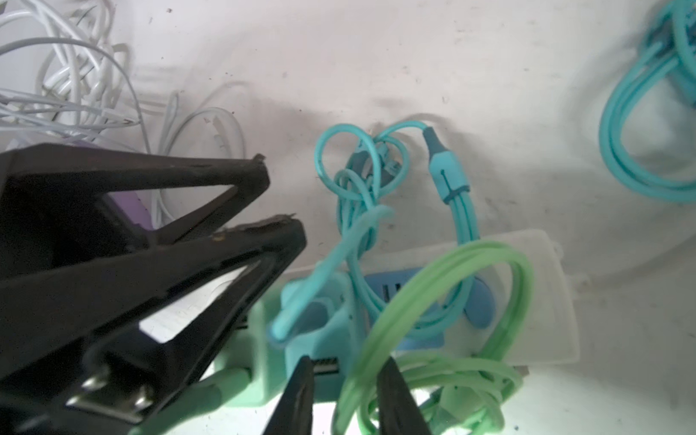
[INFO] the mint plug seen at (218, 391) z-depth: 0.104 m
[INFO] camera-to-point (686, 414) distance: 0.126 m
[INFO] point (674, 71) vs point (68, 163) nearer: Point (68, 163)
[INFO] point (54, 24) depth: 0.272 m
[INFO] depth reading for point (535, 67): 0.159 m
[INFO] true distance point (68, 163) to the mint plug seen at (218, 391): 0.089 m
